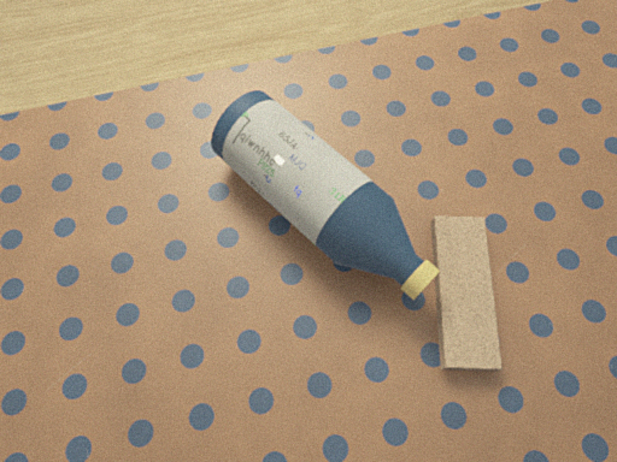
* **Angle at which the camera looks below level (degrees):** 68
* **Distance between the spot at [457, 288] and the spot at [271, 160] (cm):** 18.0
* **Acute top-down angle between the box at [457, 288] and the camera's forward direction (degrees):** 4
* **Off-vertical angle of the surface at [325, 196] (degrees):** 71
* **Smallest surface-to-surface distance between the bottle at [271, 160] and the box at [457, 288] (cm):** 1.2
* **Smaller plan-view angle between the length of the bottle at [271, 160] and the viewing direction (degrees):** 44
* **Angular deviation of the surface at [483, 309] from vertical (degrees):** 90
